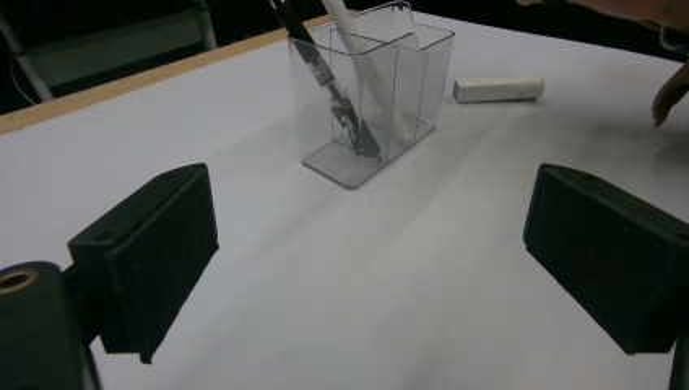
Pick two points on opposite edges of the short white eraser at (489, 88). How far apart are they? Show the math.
True span ≈ 9.2 cm
Edges: (453, 91), (543, 86)
Span in the image = √((543 − 453)² + (91 − 86)²) = 90 px
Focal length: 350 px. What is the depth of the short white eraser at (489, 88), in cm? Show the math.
Depth = focal length × true span / span in the image = 350 × 9.2 / 90 = 35.8 cm
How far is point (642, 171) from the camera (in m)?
0.284
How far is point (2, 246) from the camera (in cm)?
22.9
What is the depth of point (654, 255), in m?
0.061
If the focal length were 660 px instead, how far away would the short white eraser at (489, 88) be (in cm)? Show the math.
Depth = focal length × true span / span in the image = 660 × 9.2 / 90 = 67.5 cm
